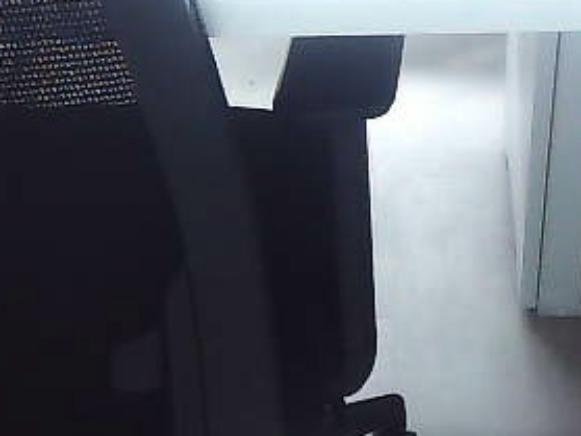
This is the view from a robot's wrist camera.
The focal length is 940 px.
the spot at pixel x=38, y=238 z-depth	23.3 inches
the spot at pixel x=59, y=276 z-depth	24.0 inches
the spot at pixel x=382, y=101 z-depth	25.9 inches
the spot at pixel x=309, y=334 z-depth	30.4 inches
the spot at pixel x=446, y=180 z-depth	69.0 inches
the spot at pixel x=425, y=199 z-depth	67.6 inches
